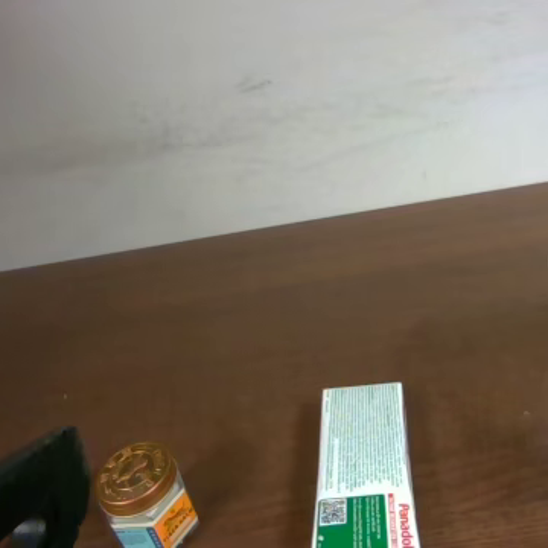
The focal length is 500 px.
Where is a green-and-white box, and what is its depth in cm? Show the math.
Location: (364, 501)
Endpoints: (320, 465), (408, 465)
Apparent size = 408 - 320 = 88 px
True size: about 4.7 cm
Distance from the camera = focal length * true size / apparent size = 500 * 4.7 / 88 = 26.7 cm
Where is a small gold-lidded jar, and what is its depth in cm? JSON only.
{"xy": [140, 492], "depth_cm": 23.9}
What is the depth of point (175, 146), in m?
0.580
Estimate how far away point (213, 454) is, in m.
0.321
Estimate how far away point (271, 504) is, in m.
0.282
